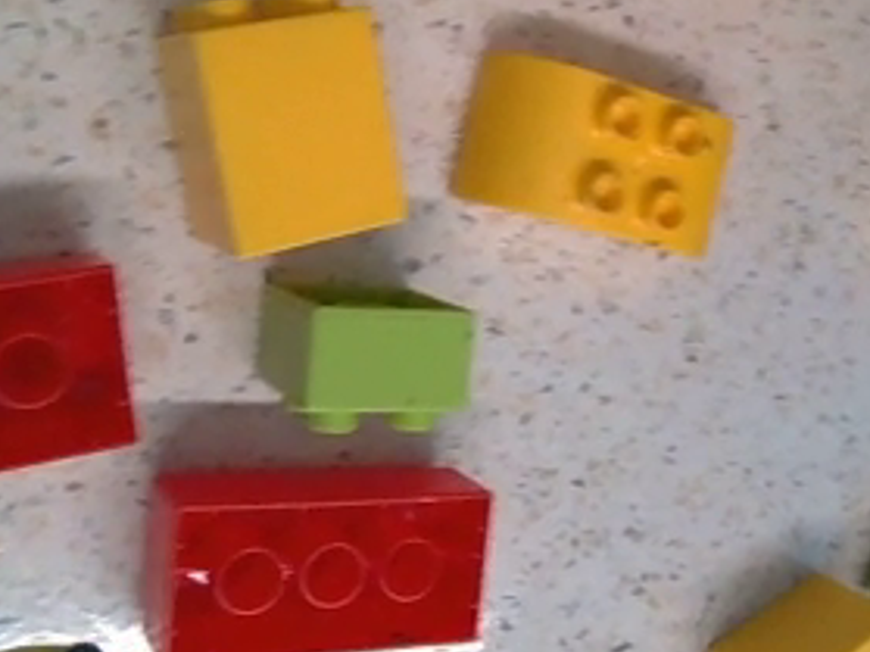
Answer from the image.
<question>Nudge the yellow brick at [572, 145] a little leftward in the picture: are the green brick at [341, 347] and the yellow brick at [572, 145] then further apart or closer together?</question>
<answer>closer together</answer>
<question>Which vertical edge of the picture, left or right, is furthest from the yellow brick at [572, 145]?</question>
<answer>left</answer>
